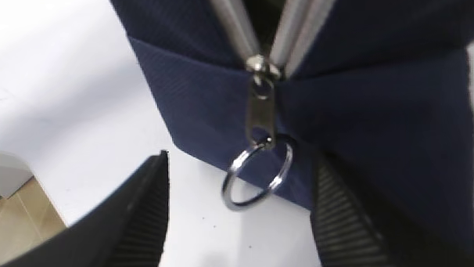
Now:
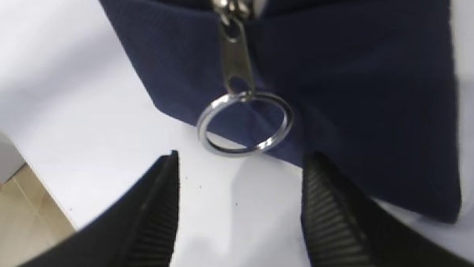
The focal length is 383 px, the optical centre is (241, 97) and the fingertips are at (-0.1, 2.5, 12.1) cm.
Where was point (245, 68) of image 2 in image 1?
[270, 121]
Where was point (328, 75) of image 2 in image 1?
[347, 129]
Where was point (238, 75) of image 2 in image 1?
[262, 126]
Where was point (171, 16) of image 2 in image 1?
[204, 72]
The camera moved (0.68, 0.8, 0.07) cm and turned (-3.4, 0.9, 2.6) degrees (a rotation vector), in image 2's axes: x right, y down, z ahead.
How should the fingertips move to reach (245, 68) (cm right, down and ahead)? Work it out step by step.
Same point in image 1: (270, 121)
Lens distortion: small
Without the rotation = (270, 121) rotated by (3.4, -0.9, -2.6) degrees = (264, 97)
Parallax in y = 97 - 68 = 29 px
Pixels from centre = 97 - 97 = 0 px
Depth = (focal length × move down - pixels from centre × move ahead) / parallax = (383 × 0.8 - 0 × 0.07) / 29 = (306.4 - 0) / 29 = 306.4 / 29 = 10.6 cm
Right of the camera = (x - centre x) × depth / focal length = (245 - 241) × 10.6 / 383 = 0.1 cm
Down from the camera = (y - centre y) × depth / focal length = (68 - 97) × 10.6 / 383 = -0.8 cm
Offset = (right, down, depth) - fingertips = (0.1, -0.8, 10.6) - (-0.1, 2.5, 12.1) = (0.2, -3.3, -1.5) cm
Between the fingers? no
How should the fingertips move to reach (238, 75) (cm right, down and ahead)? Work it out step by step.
Same point in image 1: (262, 126)
Lens distortion: small
Without the rotation = (262, 126) rotated by (3.4, -0.9, -2.6) degrees = (257, 102)
Parallax in y = 102 - 75 = 27 px
Pixels from centre = 102 - 97 = 5 px
Depth = (focal length × move down - pixels from centre × move ahead) / parallax = (383 × 0.8 - 5 × 0.07) / 27 = (306.4 - 0.35) / 27 = 306.05 / 27 = 11.3 cm
Right of the camera = (x - centre x) × depth / focal length = (238 - 241) × 11.3 / 383 = -0.1 cm
Down from the camera = (y - centre y) × depth / focal length = (75 - 97) × 11.3 / 383 = -0.6 cm
Offset = (right, down, depth) - fingertips = (-0.1, -0.6, 11.3) - (-0.1, 2.5, 12.1) = (0.0, -3.1, -0.8) cm
Between the fingers? no
